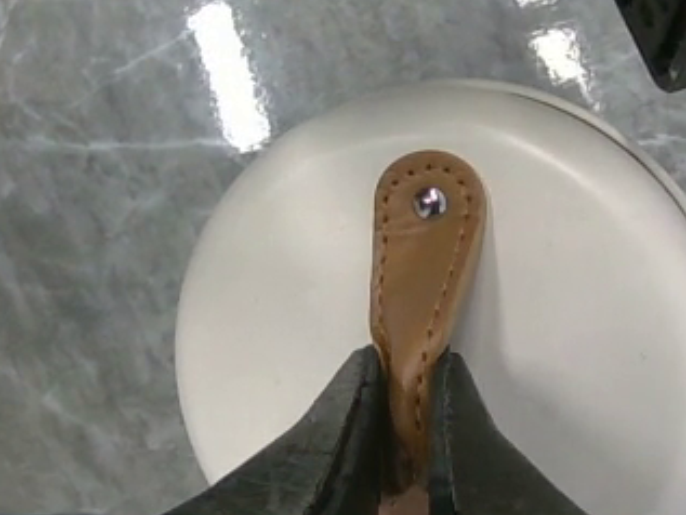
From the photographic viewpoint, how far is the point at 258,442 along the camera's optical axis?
6.37 inches

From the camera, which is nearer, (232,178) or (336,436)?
(336,436)

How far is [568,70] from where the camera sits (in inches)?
13.30

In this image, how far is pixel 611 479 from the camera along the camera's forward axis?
145mm

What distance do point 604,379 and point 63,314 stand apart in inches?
11.78

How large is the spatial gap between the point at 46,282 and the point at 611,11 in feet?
0.88

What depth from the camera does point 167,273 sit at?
38.0cm

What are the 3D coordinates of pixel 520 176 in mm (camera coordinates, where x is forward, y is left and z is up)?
(146, -31, 14)

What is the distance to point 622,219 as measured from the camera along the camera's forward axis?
0.465 ft

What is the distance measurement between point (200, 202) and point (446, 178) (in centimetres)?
24.3

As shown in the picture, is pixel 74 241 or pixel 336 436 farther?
pixel 74 241

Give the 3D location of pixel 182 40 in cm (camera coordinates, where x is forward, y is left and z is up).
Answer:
(37.7, 6.8, 9.4)

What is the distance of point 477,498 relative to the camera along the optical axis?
8.1 centimetres

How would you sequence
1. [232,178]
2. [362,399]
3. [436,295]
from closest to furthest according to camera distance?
[362,399], [436,295], [232,178]

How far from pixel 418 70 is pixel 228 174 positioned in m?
0.09

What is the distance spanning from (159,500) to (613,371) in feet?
0.93

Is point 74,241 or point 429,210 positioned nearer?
point 429,210

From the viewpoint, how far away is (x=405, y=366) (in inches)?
5.24

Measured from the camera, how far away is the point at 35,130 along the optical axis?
0.39 metres

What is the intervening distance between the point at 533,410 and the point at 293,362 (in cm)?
4.5

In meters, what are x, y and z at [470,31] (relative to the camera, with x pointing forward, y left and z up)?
(0.347, -0.053, 0.093)

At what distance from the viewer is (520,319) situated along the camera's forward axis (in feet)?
0.48

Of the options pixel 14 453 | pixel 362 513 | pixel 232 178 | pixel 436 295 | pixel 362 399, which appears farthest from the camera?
pixel 14 453
